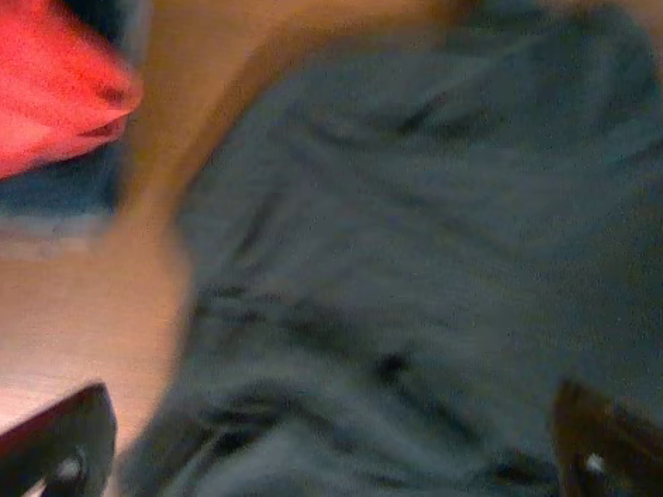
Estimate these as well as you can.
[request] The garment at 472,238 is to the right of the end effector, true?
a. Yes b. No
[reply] a.
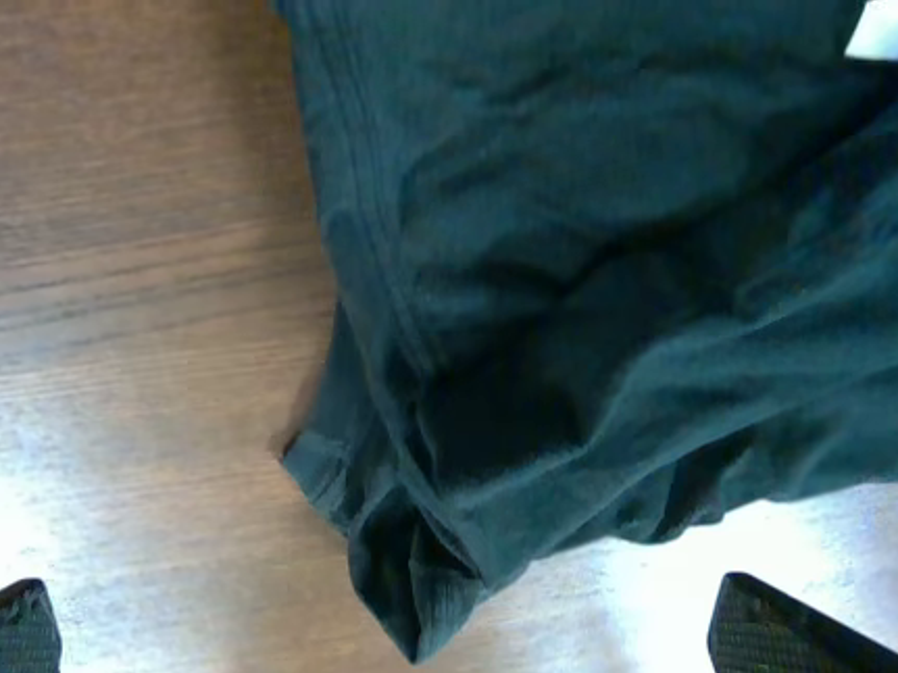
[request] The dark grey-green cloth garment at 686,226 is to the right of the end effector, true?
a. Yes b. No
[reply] a.
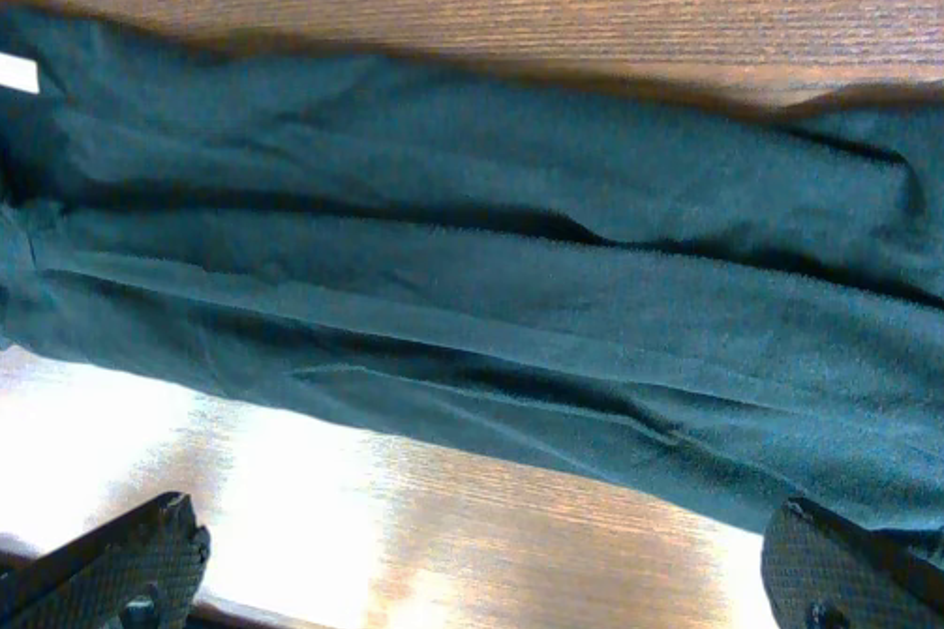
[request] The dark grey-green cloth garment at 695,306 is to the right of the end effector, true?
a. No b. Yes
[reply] b.
